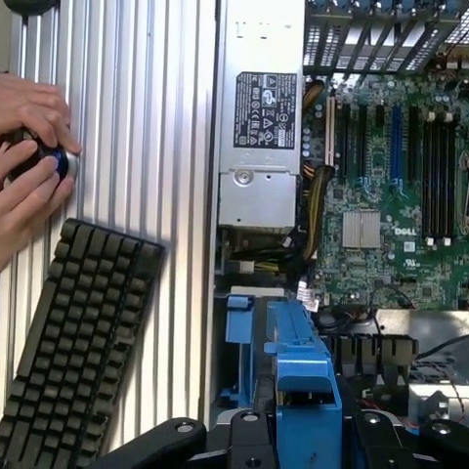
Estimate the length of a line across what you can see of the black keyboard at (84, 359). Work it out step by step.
Actual span ≈ 12.2 cm
Edge pixels: (26, 341), (123, 372)
Apparent span = sqrt((123 - 26)^2 + (372 - 341)^2) = 102 px
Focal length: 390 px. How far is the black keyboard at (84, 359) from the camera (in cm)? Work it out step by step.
Depth = focal length * actual span / apparent span = 390 * 12.2 / 102 = 46.6 cm
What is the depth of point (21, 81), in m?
0.468
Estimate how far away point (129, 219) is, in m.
0.488
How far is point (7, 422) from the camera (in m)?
0.444
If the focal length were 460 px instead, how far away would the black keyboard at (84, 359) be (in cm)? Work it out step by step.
Depth = focal length * actual span / apparent span = 460 * 12.2 / 102 = 55.0 cm
